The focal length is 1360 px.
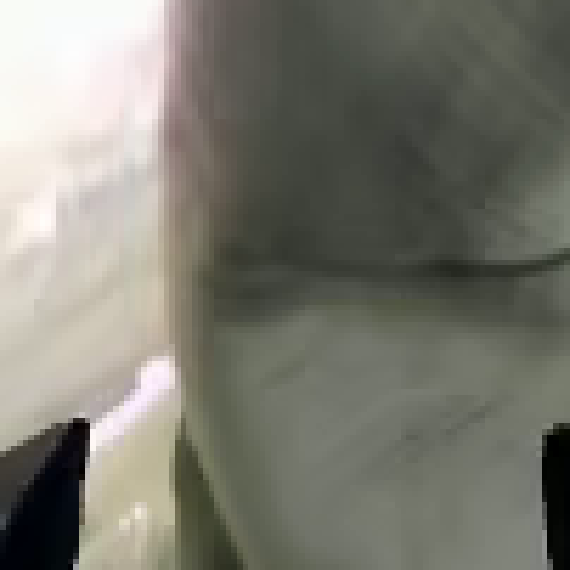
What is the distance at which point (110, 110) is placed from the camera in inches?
6.76

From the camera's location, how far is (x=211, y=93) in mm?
182

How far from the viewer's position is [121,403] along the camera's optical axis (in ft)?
0.658

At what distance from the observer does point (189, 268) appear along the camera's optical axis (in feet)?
0.642

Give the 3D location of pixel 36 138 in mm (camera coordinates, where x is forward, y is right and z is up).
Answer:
(166, -30, 18)

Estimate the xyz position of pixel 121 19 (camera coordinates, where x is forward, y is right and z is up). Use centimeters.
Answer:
(16.6, -2.0, 3.3)

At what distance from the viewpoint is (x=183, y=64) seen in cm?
17.6

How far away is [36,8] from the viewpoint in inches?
6.15

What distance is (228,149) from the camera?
188mm

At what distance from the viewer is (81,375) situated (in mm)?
191

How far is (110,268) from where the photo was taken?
0.186 meters
